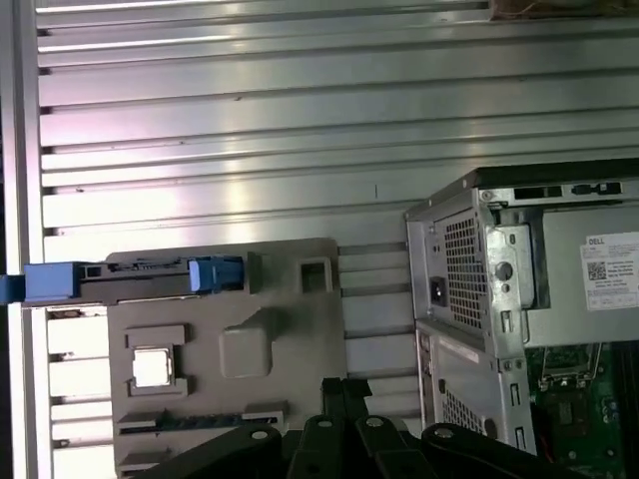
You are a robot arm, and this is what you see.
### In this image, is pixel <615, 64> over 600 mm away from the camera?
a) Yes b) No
b

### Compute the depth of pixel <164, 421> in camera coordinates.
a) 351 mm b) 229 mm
a

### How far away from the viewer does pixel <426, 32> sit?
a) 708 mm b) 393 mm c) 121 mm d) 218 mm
b

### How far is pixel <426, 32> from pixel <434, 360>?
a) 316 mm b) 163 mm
a

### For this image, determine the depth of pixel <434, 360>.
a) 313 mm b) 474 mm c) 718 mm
a

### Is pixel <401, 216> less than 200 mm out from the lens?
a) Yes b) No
b

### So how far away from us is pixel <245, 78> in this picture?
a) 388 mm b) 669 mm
a

